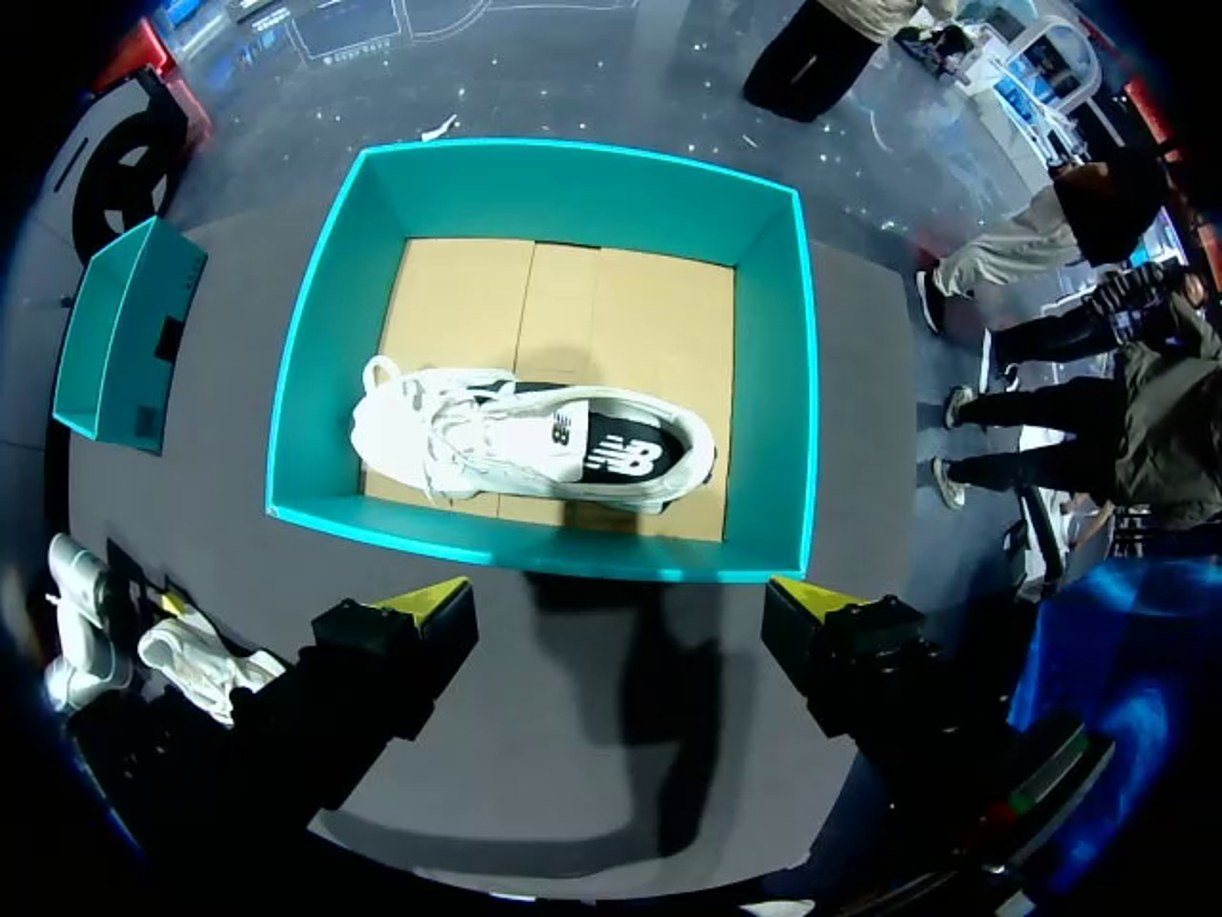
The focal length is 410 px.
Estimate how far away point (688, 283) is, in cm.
39.1
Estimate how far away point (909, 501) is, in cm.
41.7
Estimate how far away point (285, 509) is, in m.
0.20
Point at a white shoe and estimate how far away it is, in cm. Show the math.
Position in the image: (543, 440)
Endpoints: (528, 496), (539, 387)
Size in the image = √((539 - 528)² + (496 - 387)²) = 110 px
True size ≈ 7.3 cm
Depth = focal length × true size / size in the image = 410 × 7.3 / 110 = 27.2 cm
